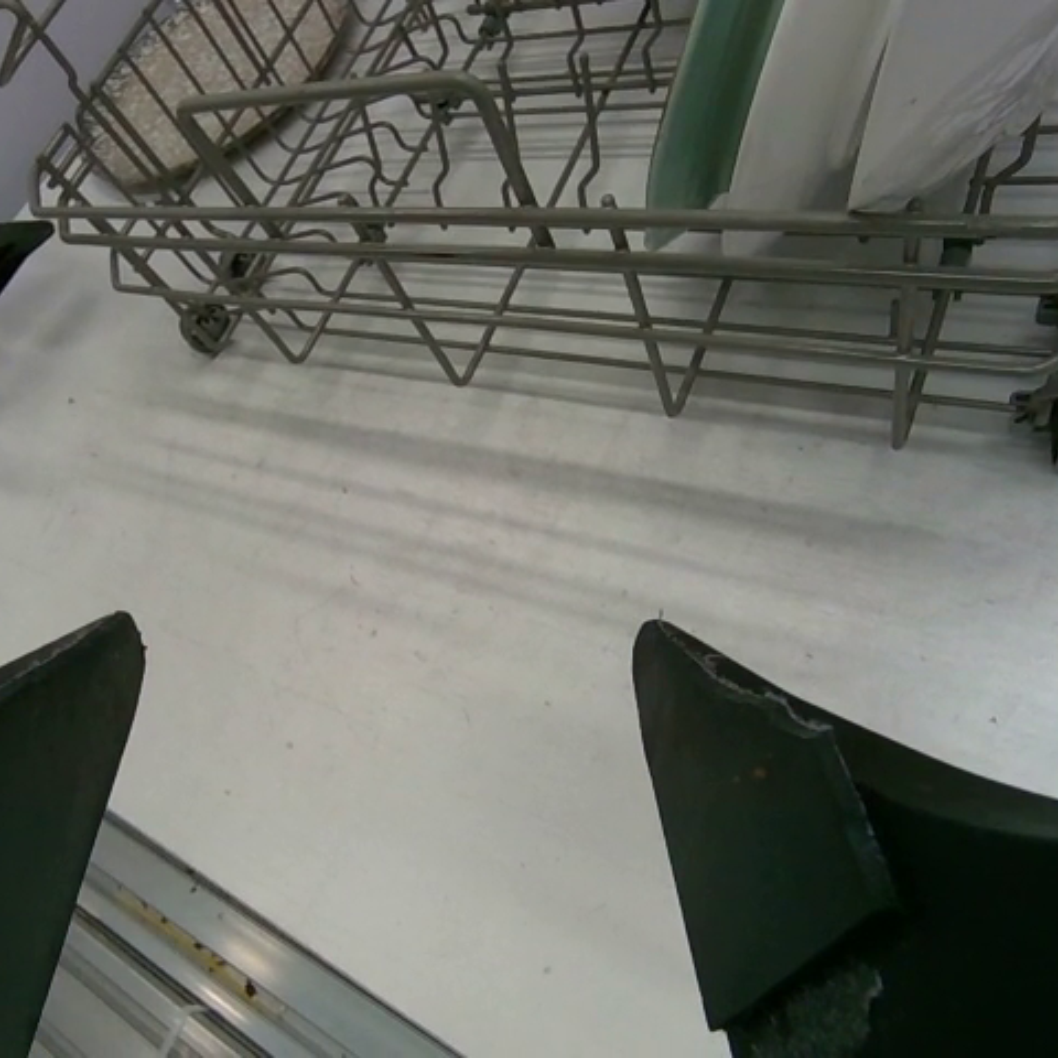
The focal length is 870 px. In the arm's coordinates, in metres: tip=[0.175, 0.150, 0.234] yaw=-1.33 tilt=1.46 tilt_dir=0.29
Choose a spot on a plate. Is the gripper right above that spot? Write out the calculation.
Plate: at (732, 31)
Going straight down, the gripper lands at: (645, 878)
Offset right in the picture ≈ 0.090 m
Offset up in the picture ≈ 0.202 m
Picture right, in the arm's axes = (cos(yaw), sin(yaw)) = (cos(-1.33), sin(-1.33)) = (0.238, -0.971)
Picture up, in the arm's axes = (-sin(yaw), cos(yaw)) = (0.971, 0.238)
Move = offset right × picture right + offset up × picture up = 0.090 × (0.238, -0.971) + 0.202 × (0.971, 0.238) = (0.218, -0.039) m
Goal = tip + move = (0.175, 0.150) + (0.218, -0.039) = (0.393, 0.111) m
Distance to move = √(0.218² + (-0.039)²) = 0.221 m
Lined up (within 0.02 m)? 0.221 ≥ 0.02, so no
